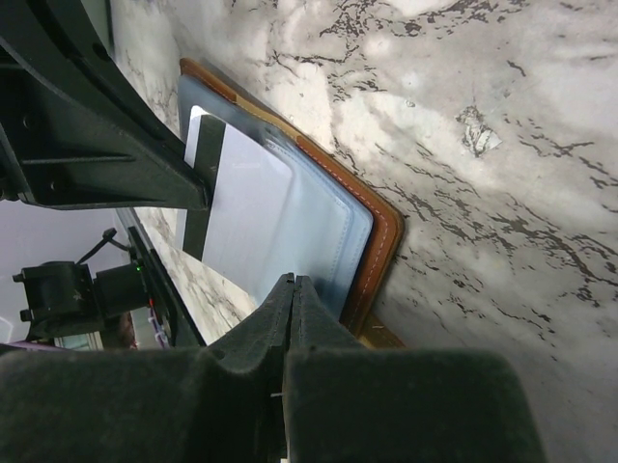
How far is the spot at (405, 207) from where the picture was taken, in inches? 4.3in.
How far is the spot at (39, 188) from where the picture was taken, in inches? 6.8in.
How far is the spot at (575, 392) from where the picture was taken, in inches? 3.2in.
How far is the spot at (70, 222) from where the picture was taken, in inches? 27.9in.
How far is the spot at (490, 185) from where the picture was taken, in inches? 3.4in.
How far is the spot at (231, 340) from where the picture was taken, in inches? 3.3in.
